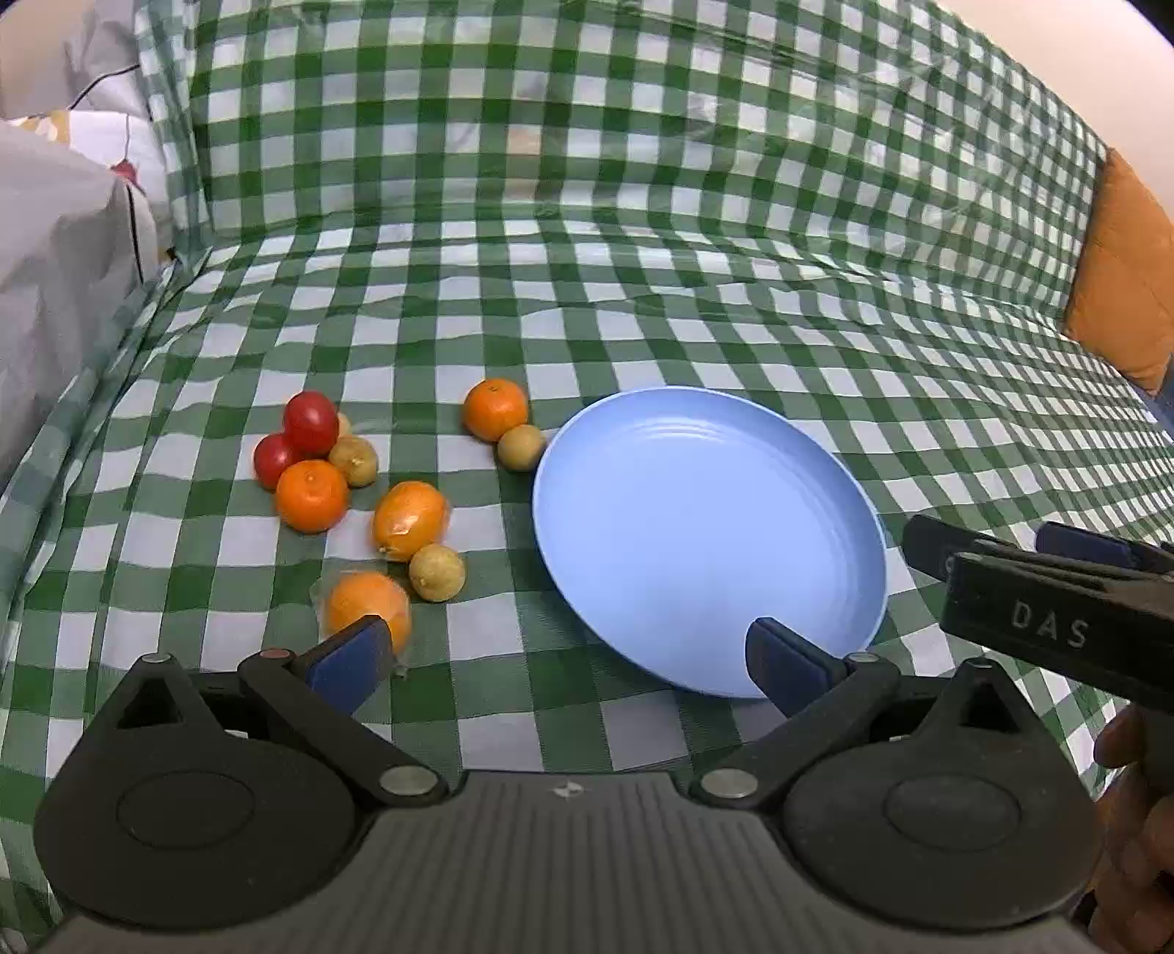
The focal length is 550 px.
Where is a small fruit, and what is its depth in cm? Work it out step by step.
Position in the image: (438, 568)
Edges: (416, 552), (457, 593)
Size in the image = sqrt((457 - 416)^2 + (593 - 552)^2) = 58 px
Physical size: about 2.7 cm
Distance from the camera = focal length * physical size / size in the image = 550 * 2.7 / 58 = 25.6 cm
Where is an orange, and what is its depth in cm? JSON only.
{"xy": [312, 494], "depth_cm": 25.0}
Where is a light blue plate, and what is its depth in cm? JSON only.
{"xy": [690, 514], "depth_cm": 30.4}
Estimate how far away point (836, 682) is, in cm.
8.9
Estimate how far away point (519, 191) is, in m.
0.502
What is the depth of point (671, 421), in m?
0.339
